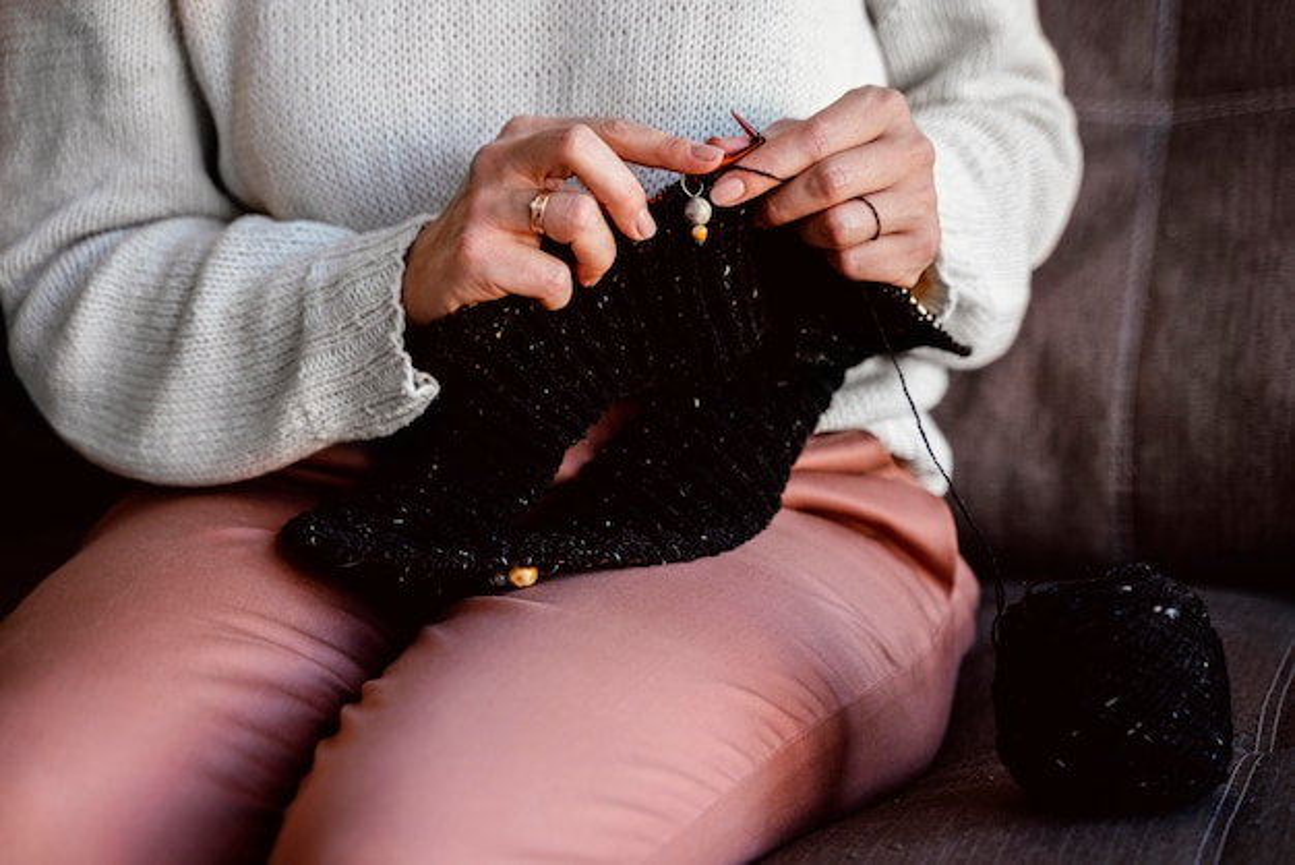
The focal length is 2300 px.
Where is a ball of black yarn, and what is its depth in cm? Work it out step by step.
Location: (1111, 694)
Opposite edges: (1051, 582), (1173, 806)
Apparent size = √((1173 − 1051)² + (806 − 582)²) = 255 px
Physical size ≈ 10.0 cm
Distance from the camera = focal length × physical size ÷ apparent size = 2300 × 10.0 ÷ 255 = 90.2 cm
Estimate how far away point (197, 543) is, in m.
1.02
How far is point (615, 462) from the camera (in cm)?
103.1
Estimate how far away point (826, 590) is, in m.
1.02
